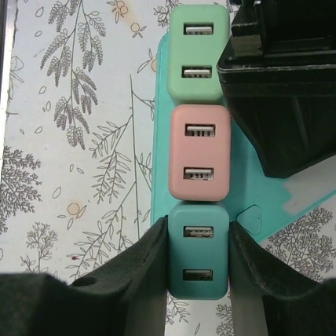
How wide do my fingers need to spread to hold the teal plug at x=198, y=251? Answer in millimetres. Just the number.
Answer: 19
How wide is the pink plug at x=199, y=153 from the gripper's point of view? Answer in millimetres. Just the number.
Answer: 25
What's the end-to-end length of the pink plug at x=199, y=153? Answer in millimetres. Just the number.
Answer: 39
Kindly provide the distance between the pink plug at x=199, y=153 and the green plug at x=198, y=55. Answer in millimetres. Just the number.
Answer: 41
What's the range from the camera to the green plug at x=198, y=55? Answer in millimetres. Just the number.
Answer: 128
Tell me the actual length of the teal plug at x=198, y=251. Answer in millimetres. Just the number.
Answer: 39
